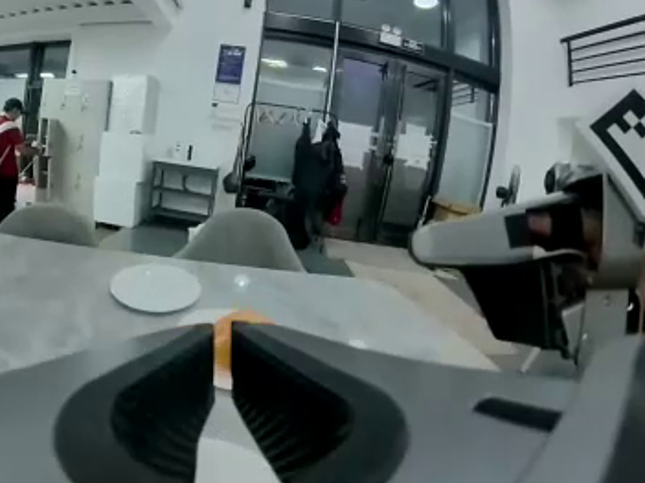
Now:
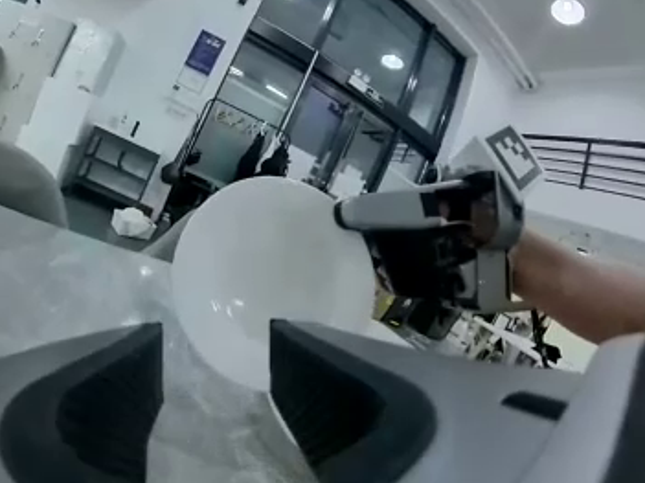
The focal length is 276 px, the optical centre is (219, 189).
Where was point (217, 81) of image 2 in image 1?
[250, 86]
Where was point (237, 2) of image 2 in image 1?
[244, 7]
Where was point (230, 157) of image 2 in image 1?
[286, 150]
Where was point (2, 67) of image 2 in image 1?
[63, 134]
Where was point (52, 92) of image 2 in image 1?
[110, 143]
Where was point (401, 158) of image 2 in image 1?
[463, 100]
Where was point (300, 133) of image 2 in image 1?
[348, 107]
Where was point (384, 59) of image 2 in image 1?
[417, 2]
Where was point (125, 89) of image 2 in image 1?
[171, 120]
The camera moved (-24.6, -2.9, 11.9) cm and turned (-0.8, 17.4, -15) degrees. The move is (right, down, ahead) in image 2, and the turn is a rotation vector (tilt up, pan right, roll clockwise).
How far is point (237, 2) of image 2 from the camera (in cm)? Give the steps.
Match in image 1: (244, 7)
Lens distortion: too large to triangulate
Estimated depth ≈ 286.0 cm
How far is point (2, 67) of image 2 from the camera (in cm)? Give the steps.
Match in image 1: (63, 134)
Lens distortion: too large to triangulate
Estimated depth ≈ 215.7 cm
